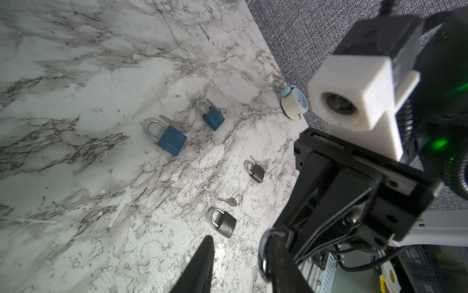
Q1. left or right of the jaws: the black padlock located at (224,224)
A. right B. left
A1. B

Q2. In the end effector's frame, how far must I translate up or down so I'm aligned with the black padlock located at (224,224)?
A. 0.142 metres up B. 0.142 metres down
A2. B

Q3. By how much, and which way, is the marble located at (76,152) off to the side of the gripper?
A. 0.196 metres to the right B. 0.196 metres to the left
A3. B

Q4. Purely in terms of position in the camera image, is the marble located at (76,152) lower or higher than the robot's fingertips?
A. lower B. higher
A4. B

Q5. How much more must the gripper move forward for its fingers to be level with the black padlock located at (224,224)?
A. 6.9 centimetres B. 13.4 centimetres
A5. B

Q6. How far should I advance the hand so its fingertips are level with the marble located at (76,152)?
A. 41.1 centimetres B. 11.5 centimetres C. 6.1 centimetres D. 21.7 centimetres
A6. B

